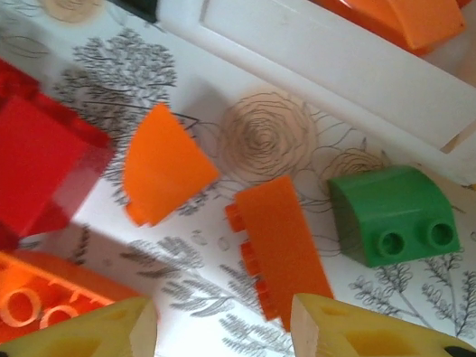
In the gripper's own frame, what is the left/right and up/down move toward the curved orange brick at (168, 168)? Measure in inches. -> 0.7 in left / 1.0 in up
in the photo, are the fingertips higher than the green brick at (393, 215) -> no
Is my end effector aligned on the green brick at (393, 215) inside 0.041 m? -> no
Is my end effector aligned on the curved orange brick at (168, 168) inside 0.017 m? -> no
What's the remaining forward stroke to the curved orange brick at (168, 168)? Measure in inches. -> approximately 1.5 in
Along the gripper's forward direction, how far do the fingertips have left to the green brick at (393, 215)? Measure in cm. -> approximately 3.0 cm
